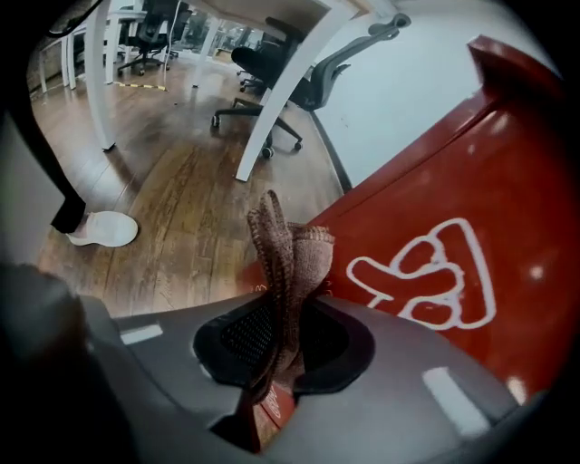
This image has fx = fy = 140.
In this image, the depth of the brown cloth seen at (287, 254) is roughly 94 mm.
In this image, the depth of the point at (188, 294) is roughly 287 mm.
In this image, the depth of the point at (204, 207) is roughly 406 mm.
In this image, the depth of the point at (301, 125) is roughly 1214 mm.
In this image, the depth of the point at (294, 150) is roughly 863 mm.
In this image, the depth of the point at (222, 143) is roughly 564 mm.
